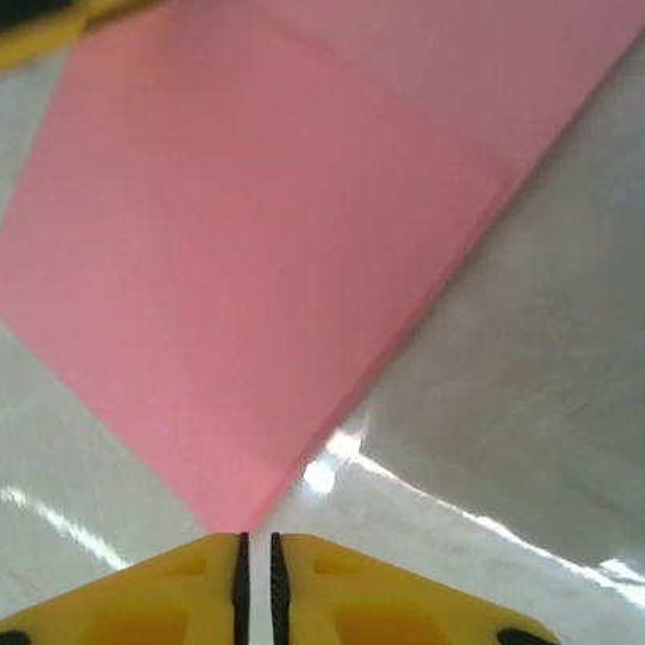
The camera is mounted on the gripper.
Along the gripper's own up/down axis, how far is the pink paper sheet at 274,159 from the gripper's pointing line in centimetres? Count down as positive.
-5.0
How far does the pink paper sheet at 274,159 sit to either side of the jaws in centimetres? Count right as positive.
0.3
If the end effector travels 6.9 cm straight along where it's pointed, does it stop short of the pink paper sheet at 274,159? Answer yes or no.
no
